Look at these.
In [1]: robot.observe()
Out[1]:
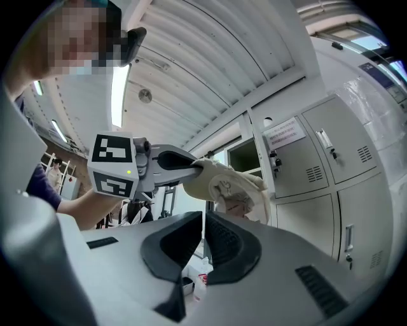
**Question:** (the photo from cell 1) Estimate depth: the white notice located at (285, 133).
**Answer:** approximately 16.9 inches

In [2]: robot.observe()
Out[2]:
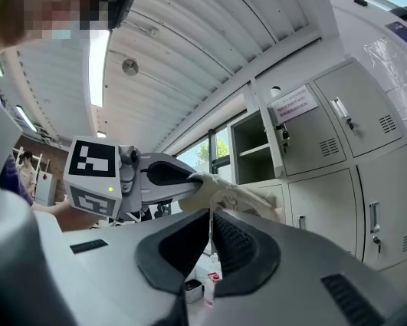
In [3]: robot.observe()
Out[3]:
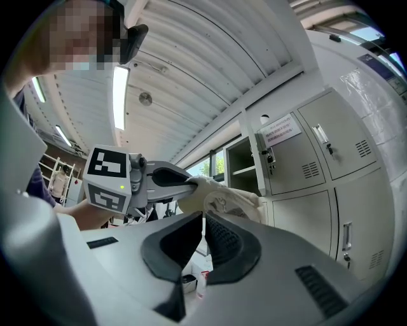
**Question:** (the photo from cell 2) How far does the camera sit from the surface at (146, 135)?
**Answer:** approximately 116.3 inches

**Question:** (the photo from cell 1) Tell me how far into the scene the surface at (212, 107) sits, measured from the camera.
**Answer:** approximately 60.3 inches

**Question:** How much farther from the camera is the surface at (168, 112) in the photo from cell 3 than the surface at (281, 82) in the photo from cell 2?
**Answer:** 30.8 inches

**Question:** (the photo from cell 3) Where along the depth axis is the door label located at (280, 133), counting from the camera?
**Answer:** approximately 17.5 inches

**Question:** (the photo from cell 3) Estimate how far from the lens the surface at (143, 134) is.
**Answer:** approximately 87.5 inches

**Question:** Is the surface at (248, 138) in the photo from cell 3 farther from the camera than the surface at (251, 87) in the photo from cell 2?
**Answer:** no

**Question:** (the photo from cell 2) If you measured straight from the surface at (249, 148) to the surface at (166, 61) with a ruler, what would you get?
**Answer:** approximately 58.9 inches

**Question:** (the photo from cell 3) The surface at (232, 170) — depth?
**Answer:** approximately 29.6 inches

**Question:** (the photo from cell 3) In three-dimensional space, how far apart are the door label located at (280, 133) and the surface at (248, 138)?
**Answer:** approximately 9.1 inches

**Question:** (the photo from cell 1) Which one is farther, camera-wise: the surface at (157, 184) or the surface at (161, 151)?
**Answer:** the surface at (161, 151)

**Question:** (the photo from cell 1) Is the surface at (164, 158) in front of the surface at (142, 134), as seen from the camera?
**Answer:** yes

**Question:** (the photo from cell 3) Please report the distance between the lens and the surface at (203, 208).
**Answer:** approximately 9.4 inches

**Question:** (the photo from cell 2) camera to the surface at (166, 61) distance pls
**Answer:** approximately 45.3 inches

